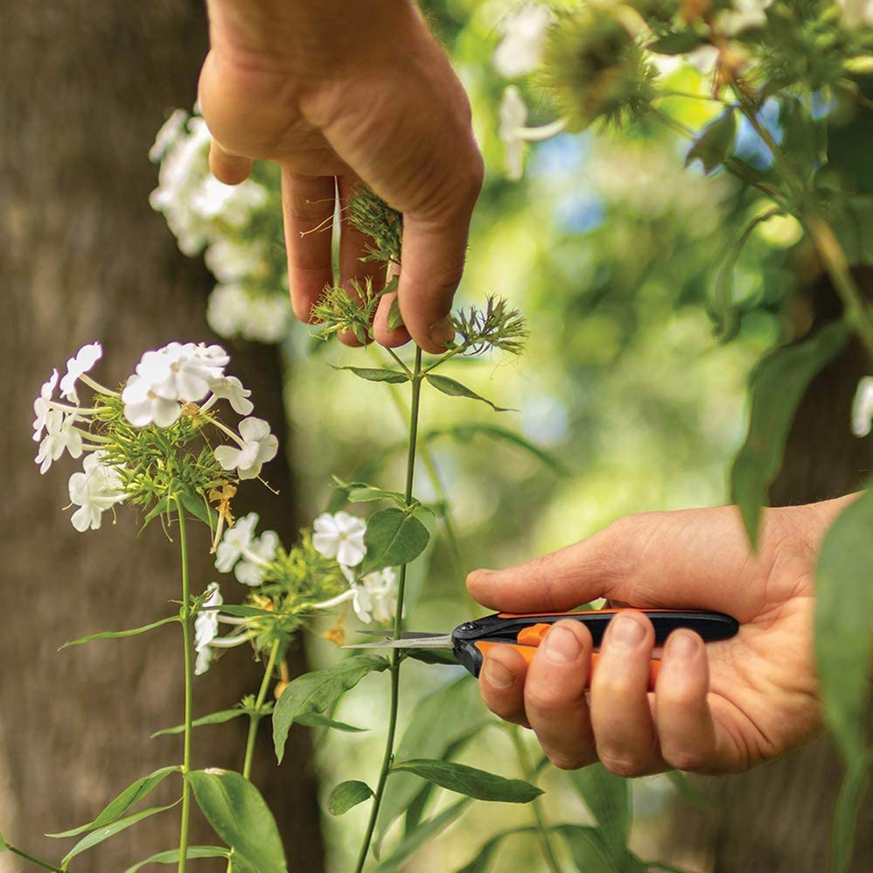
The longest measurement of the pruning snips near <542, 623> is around 16 cm.
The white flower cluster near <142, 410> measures 8 cm across.
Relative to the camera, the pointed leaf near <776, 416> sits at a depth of 44 cm.
